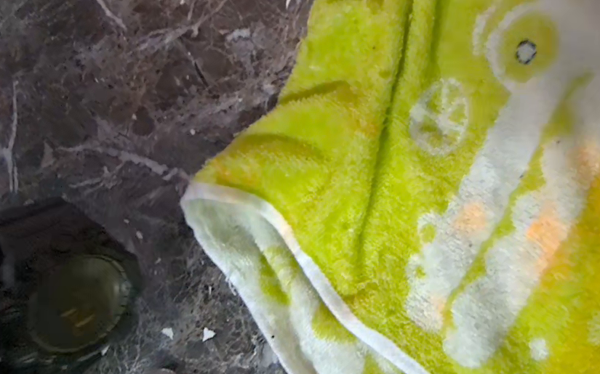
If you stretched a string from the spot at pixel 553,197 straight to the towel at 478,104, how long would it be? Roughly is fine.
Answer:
2 inches
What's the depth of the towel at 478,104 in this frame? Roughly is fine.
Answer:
8 inches
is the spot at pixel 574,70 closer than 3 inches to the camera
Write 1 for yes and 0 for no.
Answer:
0
